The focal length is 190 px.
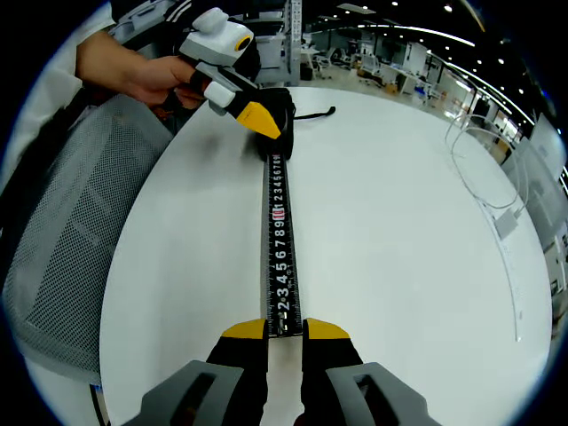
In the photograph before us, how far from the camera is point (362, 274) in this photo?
0.505ft

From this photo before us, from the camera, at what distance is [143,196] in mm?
209

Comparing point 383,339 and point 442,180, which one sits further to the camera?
point 442,180

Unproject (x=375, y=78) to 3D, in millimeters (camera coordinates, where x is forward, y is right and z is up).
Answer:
(3032, 2097, 3460)

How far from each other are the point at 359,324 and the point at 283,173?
16.5 cm

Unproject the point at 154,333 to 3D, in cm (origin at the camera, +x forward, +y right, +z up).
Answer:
(11.7, -11.8, -9.7)

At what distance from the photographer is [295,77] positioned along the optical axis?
2.600 ft

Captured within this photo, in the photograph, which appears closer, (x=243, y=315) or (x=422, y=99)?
(x=243, y=315)

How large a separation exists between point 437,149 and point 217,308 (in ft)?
1.579

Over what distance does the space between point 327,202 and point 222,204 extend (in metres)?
0.114

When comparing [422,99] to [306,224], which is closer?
[306,224]

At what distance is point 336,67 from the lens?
343.6 cm

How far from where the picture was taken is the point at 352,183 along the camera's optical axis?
21.6 centimetres

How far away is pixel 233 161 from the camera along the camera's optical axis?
0.242 metres

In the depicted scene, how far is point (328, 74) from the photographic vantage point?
10.367ft

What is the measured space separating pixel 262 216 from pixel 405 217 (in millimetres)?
163

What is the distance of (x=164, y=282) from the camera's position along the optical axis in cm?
14.5
